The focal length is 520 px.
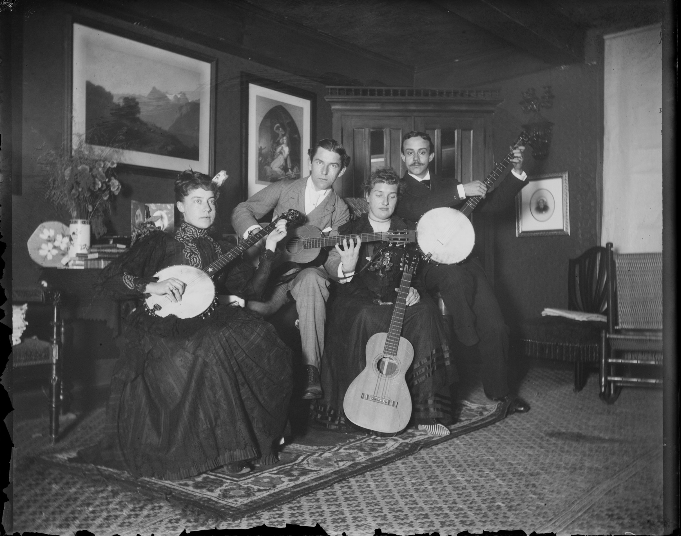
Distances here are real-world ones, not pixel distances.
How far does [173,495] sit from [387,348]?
1042 mm

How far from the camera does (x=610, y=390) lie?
2.85 m

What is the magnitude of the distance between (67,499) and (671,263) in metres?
2.40

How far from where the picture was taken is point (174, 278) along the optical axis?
2.00 m

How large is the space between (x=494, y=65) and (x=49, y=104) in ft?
6.55

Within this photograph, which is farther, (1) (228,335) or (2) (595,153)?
(2) (595,153)

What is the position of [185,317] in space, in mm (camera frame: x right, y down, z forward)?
(-594, 189, 1991)

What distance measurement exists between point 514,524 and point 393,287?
3.70ft

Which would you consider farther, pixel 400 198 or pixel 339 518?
pixel 400 198

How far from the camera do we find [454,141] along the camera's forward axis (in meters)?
2.65

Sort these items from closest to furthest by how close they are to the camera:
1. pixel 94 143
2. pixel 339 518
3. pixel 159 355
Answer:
pixel 339 518 < pixel 159 355 < pixel 94 143

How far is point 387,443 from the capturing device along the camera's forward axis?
2.27 m

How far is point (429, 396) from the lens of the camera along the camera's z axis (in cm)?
242

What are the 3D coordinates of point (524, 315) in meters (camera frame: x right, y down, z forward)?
(0.93, 0.24, 2.62)

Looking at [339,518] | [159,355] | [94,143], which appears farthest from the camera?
[94,143]

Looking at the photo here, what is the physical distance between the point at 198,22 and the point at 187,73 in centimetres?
22

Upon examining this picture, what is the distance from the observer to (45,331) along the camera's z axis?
208 centimetres

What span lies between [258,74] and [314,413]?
166 centimetres

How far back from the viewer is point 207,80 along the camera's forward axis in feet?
7.96

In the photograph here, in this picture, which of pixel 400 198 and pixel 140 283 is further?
pixel 400 198

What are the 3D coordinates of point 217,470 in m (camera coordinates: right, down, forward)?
(-0.46, 0.76, 1.95)

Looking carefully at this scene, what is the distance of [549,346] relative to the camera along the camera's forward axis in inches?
110

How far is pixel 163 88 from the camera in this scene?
2.30 metres
